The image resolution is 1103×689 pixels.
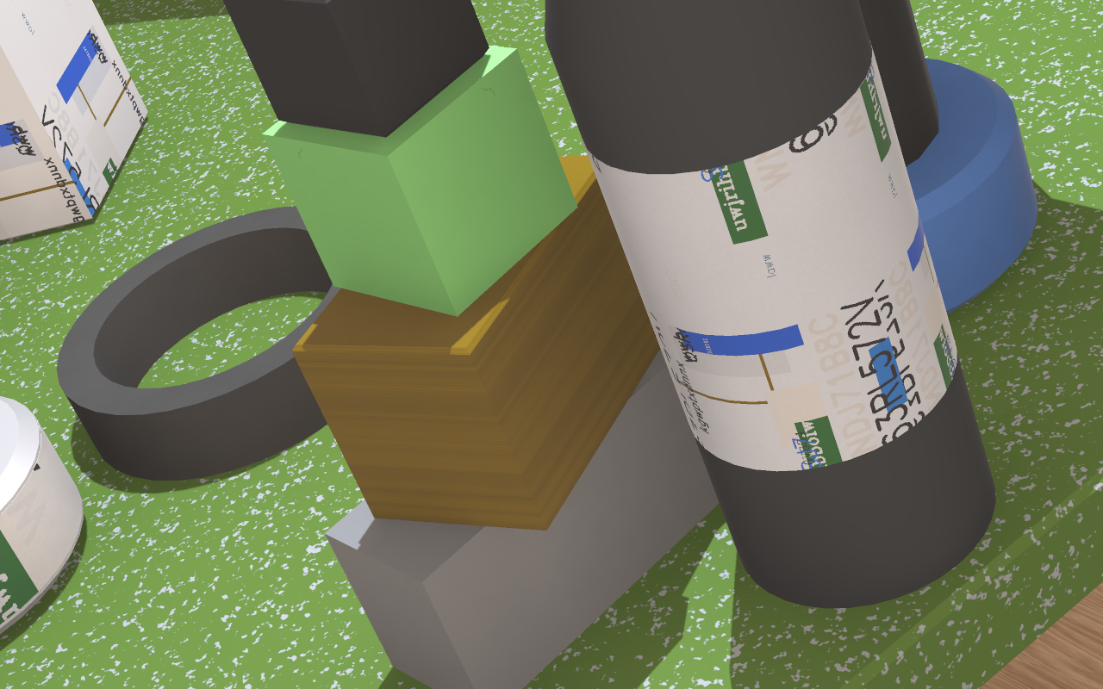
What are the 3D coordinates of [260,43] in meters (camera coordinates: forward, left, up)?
(0.423, 0.058, 0.060)

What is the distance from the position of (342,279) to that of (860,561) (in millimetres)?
126

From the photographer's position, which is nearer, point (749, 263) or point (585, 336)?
point (749, 263)

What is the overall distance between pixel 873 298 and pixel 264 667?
183 millimetres

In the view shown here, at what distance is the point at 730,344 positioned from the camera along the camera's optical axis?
42.5cm

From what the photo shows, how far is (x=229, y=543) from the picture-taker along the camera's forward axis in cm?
55.9

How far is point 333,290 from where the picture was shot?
23.56 inches

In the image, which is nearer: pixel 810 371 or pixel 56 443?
pixel 810 371

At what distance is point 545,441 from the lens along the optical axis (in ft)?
1.46

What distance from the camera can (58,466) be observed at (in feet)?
1.89

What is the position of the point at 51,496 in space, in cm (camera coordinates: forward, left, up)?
(56.5, 13.3, -4.0)

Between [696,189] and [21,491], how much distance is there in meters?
0.23

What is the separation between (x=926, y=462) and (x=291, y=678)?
16.2cm

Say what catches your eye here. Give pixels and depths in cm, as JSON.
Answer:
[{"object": "block", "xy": [487, 379], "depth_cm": 42.7}]

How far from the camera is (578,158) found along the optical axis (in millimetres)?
469

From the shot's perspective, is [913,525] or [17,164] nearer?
[913,525]

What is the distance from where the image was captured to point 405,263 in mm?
433

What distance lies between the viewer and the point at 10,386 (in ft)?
2.19
